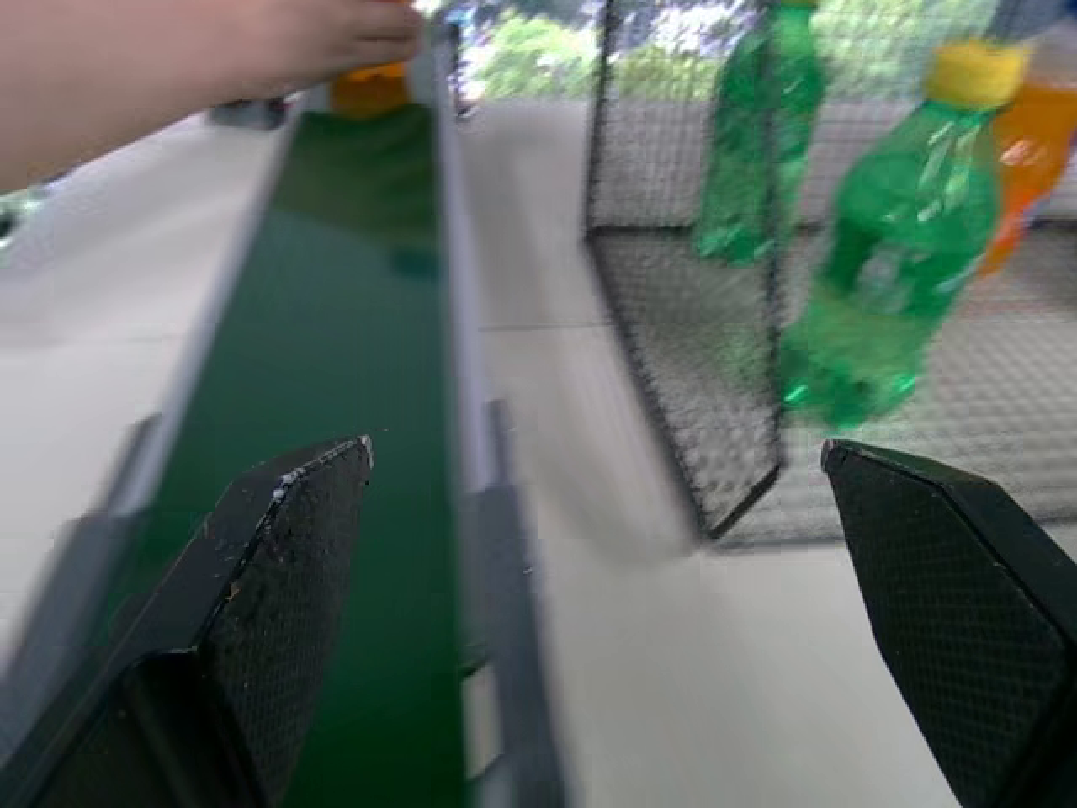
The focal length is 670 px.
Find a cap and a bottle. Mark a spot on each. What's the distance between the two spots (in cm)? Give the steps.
Cap: pixel (978, 74), depth ≈ 21.8 cm
Bottle: pixel (917, 201), depth ≈ 23.8 cm
Difference in the image plane ≈ 3.7 cm
Depth difference = 23.8 − 21.8 = 2.0 cm
Distance = √(difference in the image plane² + depth difference²) = √(3.7² + 2.0²) = 4.2 cm
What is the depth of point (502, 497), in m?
0.17
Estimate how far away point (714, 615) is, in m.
0.22
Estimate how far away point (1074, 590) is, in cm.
6.0
